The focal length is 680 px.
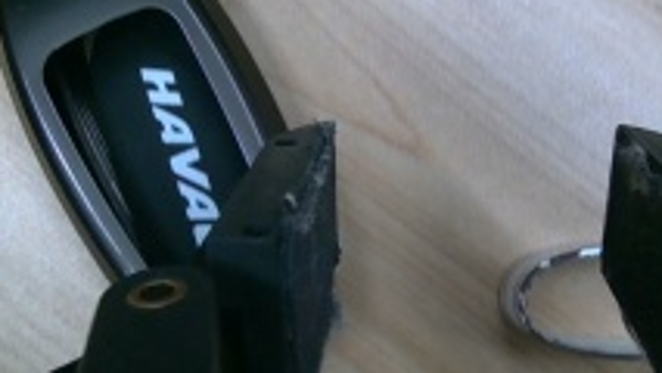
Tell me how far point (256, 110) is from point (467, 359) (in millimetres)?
63

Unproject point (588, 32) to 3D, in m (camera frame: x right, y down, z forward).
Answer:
(0.055, -0.032, 0.136)

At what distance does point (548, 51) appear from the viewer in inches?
5.36

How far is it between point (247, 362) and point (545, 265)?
0.076 metres

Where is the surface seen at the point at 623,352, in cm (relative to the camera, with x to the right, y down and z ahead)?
(5.8, 3.3, 12.9)

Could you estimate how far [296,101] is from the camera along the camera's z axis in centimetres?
13.9

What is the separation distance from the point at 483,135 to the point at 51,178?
0.264 feet

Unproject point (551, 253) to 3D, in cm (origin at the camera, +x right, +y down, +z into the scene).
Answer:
(4.5, 1.4, 13.2)

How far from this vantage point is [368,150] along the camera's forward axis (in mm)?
137

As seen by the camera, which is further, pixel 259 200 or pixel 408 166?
pixel 408 166

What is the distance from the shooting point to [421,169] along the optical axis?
0.136 meters

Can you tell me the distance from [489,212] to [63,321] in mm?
85

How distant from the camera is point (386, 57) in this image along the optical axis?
0.454ft

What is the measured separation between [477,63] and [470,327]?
0.054 m

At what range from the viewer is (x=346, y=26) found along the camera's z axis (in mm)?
140

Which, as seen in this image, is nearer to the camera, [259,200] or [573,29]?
[259,200]

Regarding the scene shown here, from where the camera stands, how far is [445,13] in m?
0.138

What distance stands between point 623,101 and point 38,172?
4.68 inches

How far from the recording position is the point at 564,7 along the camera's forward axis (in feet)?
0.448

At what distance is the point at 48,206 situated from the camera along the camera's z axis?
0.140 meters
